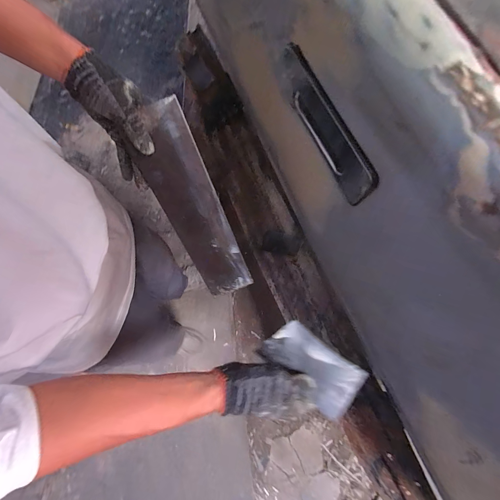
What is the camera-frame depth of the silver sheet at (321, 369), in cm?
37.2
